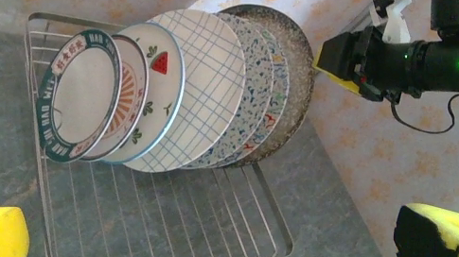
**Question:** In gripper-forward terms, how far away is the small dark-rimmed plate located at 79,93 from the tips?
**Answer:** ~376mm.

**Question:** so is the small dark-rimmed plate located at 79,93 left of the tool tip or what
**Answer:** Yes.

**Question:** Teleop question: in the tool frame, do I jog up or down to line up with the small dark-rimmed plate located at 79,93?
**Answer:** Down.

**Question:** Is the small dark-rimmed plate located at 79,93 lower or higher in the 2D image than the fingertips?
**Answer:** Higher.

